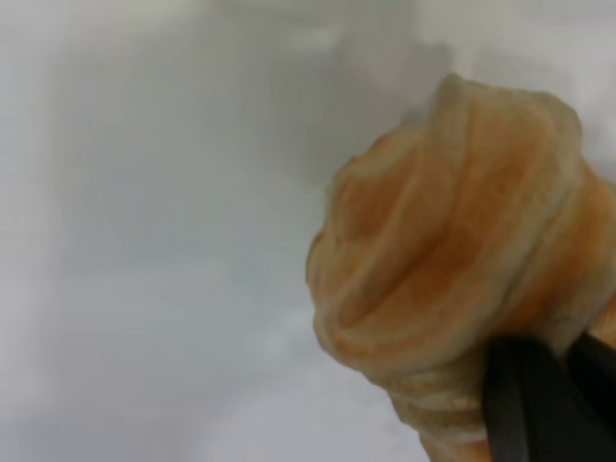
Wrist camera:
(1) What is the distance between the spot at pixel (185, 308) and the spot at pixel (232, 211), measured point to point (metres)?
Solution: 0.03 m.
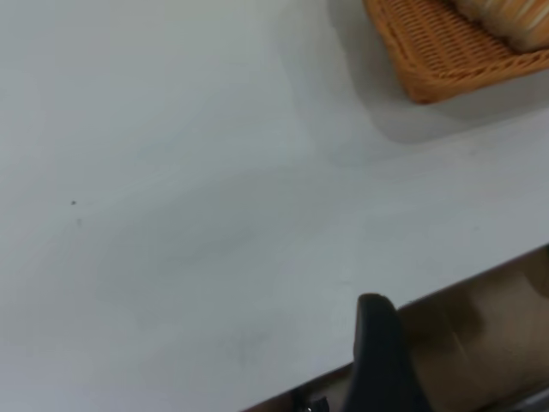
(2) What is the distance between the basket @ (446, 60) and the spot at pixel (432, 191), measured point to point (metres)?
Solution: 0.14 m.
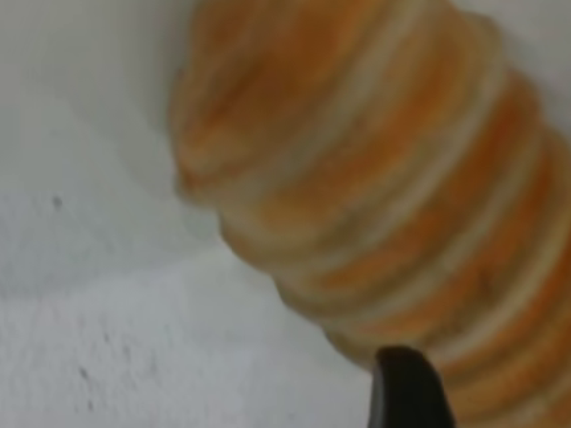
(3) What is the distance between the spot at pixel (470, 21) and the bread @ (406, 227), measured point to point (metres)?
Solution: 0.03 m.
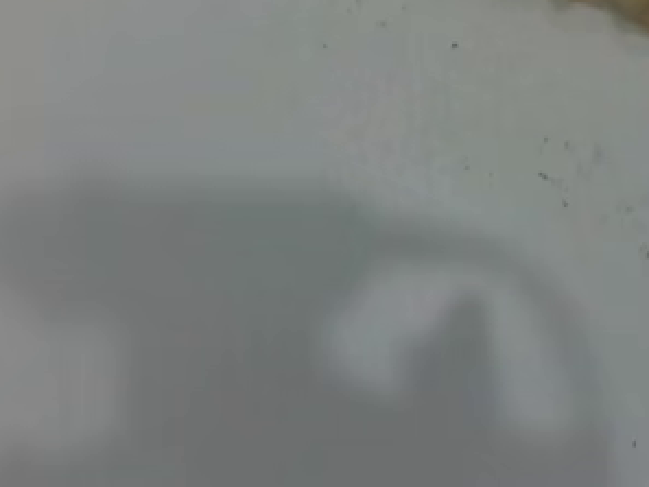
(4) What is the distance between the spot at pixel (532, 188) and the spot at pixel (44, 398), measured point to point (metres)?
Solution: 0.12 m.
